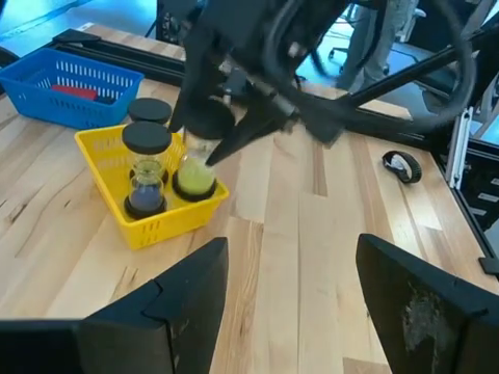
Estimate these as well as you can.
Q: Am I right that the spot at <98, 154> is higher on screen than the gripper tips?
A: yes
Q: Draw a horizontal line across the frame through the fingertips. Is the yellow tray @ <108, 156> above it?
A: yes
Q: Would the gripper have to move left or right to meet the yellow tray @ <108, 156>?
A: left
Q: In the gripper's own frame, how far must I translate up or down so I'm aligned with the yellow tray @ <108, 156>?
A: 4.2 cm down
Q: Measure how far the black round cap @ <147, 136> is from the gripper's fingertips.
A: about 25.6 cm
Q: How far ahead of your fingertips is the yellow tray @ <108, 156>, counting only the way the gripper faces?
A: about 28.9 cm
